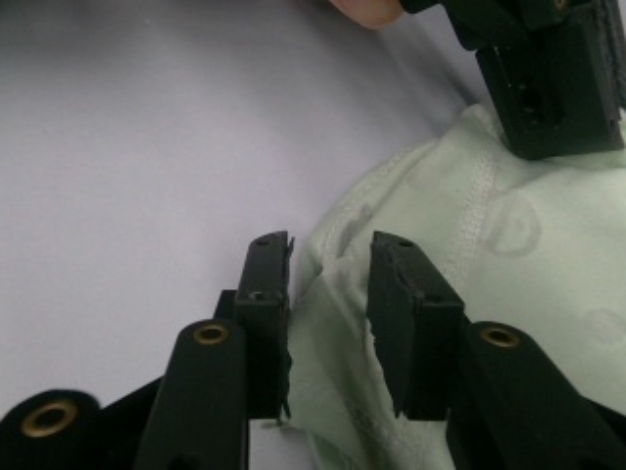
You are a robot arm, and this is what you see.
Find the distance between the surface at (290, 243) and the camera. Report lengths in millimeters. I'd estimate 99 millimeters.
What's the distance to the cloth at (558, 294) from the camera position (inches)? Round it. Depth: 4 inches.
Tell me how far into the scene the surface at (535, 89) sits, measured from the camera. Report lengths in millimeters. Looks like 102 millimeters.
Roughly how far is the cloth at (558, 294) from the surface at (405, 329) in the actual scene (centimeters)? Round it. Close to 4 centimeters.
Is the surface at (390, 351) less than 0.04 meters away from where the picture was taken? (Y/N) N
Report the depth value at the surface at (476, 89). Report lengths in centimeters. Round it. Around 14 centimeters.
